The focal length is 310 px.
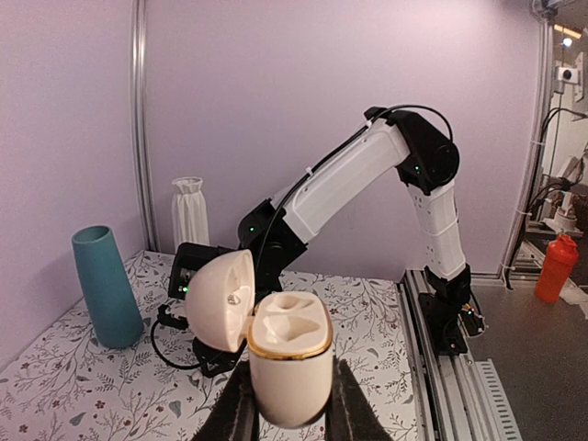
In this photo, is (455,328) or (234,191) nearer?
(455,328)

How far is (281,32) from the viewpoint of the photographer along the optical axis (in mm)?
638

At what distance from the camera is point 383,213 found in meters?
0.747

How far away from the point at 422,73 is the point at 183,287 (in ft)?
2.107

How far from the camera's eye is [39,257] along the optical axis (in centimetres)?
47.7

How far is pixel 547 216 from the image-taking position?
1.097 metres

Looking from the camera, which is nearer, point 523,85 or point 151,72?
point 523,85

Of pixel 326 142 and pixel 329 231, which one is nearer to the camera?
pixel 326 142

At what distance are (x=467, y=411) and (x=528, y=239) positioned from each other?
0.916 metres

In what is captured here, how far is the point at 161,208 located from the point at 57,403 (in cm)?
60.2

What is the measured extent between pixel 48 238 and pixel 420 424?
739 mm

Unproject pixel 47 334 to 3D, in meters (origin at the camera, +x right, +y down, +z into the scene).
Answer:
(-0.493, 0.240, 0.471)

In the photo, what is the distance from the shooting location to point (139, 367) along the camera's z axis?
448 mm

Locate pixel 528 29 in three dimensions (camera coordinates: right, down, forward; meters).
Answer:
(0.578, -0.453, 0.515)

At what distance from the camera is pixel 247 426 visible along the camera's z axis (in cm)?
6.9

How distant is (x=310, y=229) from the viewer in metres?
0.369

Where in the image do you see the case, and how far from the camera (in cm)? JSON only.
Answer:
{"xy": [289, 354], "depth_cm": 6.7}

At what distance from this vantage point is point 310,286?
71.7 centimetres
